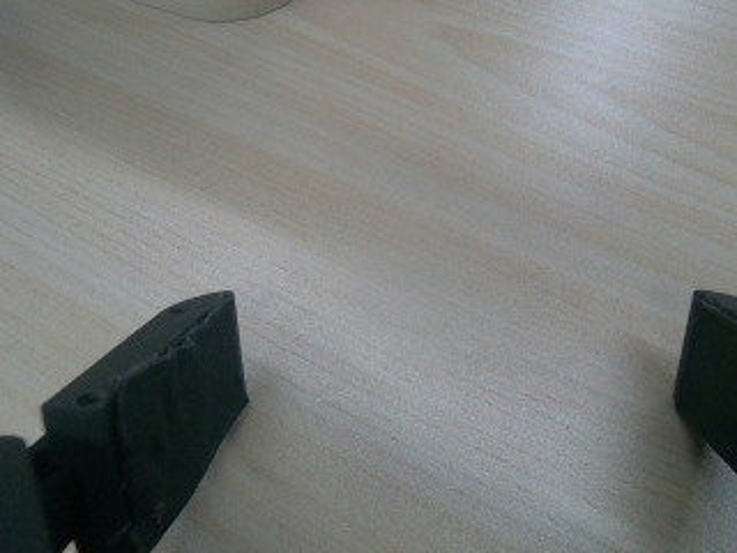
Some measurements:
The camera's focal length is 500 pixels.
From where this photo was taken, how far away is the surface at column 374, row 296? about 115 mm
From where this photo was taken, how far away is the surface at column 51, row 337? about 116 mm
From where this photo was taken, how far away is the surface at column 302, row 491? about 97 mm
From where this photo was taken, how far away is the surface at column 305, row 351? about 110 mm
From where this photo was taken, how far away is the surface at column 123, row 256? about 124 mm
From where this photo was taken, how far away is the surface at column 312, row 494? about 97 mm
